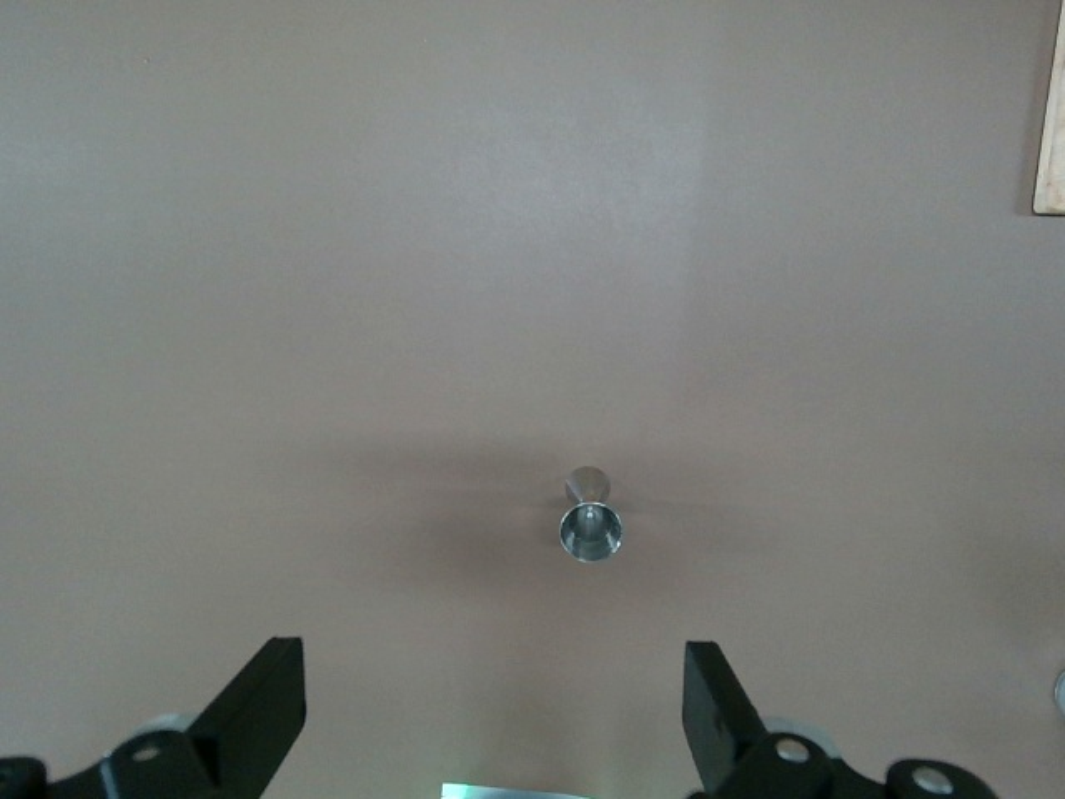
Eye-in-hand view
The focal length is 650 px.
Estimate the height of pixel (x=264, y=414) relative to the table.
Its height is 0.0cm.

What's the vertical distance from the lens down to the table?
It's 58.3cm up.

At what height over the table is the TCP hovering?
I'd estimate 43.3cm.

